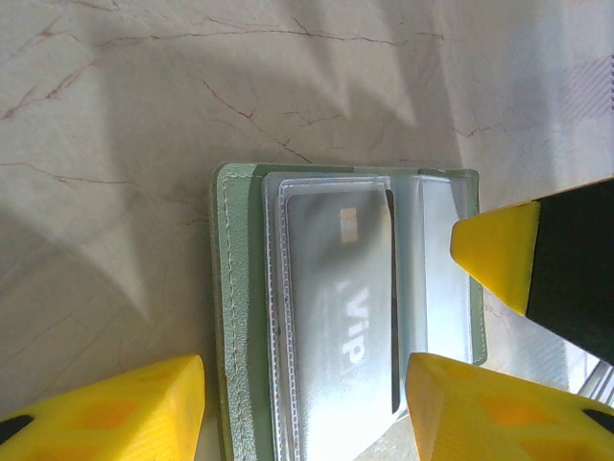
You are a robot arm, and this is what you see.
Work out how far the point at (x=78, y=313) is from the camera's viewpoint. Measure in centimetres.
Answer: about 8 centimetres
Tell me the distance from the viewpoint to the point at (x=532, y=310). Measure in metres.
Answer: about 0.11 metres
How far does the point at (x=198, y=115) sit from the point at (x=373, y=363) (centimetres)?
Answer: about 10 centimetres
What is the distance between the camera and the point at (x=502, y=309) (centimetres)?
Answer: about 24 centimetres
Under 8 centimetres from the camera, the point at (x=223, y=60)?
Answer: nope
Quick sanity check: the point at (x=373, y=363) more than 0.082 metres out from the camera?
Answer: yep
